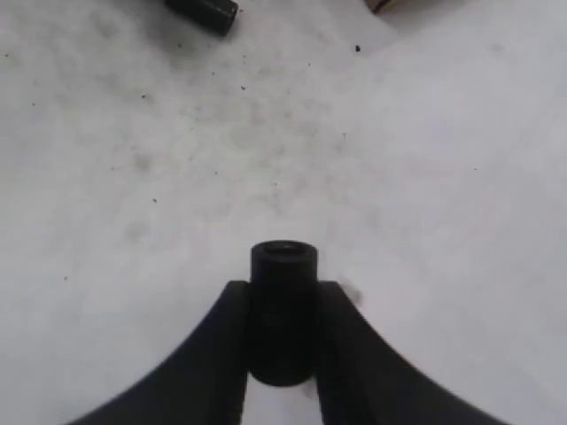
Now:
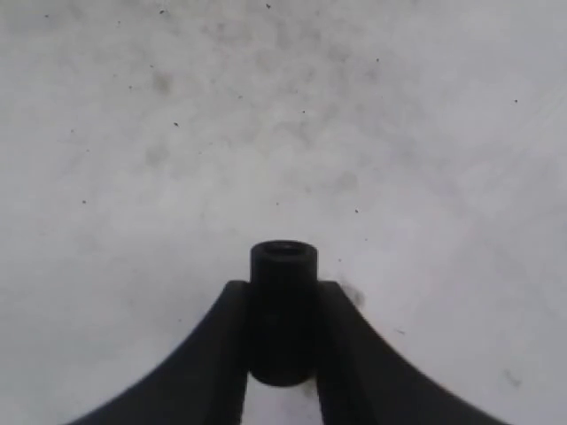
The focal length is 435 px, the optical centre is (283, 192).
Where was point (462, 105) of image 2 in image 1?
[424, 175]
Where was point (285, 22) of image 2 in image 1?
[258, 103]
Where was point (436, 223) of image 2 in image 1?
[401, 288]
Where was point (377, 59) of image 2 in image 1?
[344, 134]
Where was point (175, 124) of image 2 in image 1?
[154, 200]
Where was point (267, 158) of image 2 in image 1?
[240, 231]
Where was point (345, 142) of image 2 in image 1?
[315, 213]
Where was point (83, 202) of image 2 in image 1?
[65, 278]
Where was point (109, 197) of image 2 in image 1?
[90, 273]
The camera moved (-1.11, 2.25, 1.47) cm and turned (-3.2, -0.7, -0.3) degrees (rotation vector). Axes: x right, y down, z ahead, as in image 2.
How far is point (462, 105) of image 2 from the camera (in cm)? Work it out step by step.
In image 1: (424, 175)
Lens distortion: small
Corrected for the turn = (424, 175) rotated by (3.2, 0.7, 0.3) degrees = (431, 151)
Disparity in y = 151 - 105 = 46 px
Pixels from centre = 151 - 192 = -41 px
Depth = (focal length * move down - pixels from centre * move ahead) / disparity = (435 * 2.25 - (-41) * 1.47) / 46 = (978.75 - (-60.27)) / 46 = 1039.02 / 46 = 22.6 cm
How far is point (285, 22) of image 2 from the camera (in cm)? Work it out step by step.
In image 1: (258, 103)
Lens distortion: small
Corrected for the turn = (258, 103) rotated by (3.2, 0.7, 0.3) degrees = (264, 77)
Disparity in y = 77 - 22 = 55 px
Pixels from centre = 77 - 192 = -115 px
Depth = (focal length * move down - pixels from centre * move ahead) / disparity = (435 * 2.25 - (-115) * 1.47) / 55 = (978.75 - (-169.05)) / 55 = 1147.8 / 55 = 20.9 cm
